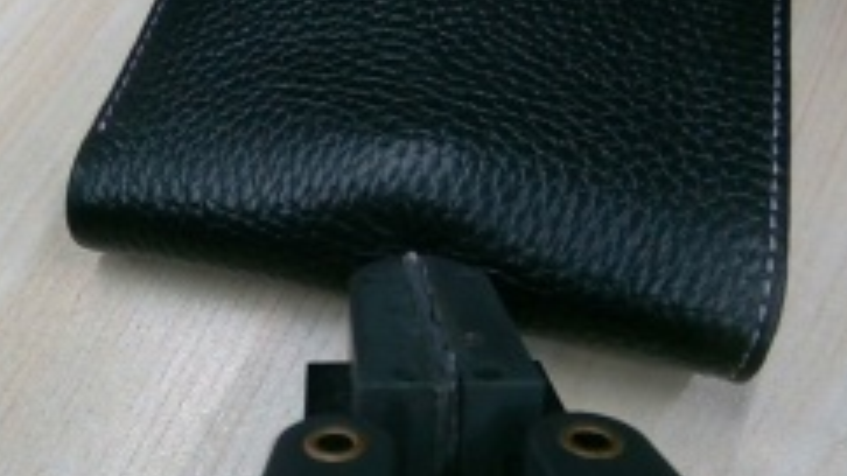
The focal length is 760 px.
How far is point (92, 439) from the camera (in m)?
0.111
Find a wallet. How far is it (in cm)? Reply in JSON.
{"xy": [453, 68], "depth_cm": 10.1}
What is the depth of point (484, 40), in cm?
10.3
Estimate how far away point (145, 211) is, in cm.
9.6
